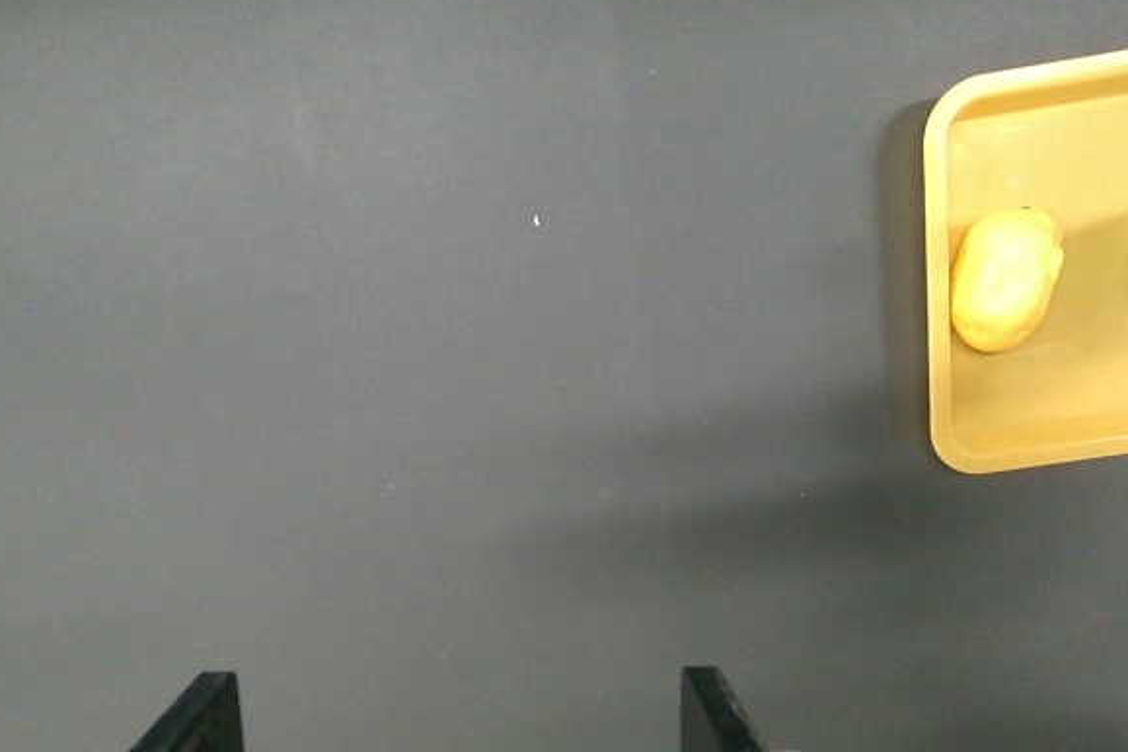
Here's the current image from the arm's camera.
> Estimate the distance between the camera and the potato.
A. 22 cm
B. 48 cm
B.
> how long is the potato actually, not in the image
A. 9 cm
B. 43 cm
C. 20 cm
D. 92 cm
A.
